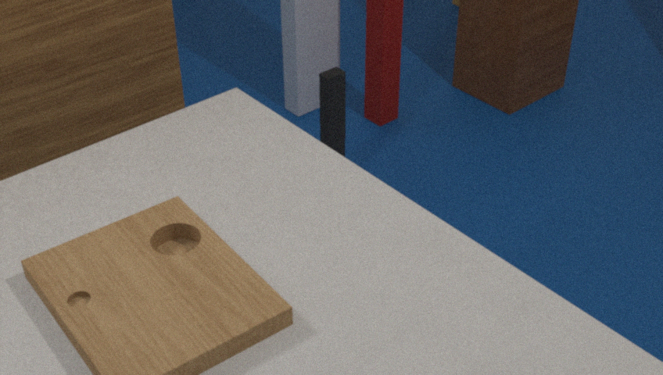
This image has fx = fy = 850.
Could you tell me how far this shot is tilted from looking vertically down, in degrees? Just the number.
54
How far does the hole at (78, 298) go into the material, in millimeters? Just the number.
6
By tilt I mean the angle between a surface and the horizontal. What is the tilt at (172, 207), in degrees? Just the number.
0
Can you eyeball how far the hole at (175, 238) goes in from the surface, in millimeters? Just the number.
20
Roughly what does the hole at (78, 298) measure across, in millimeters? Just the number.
20
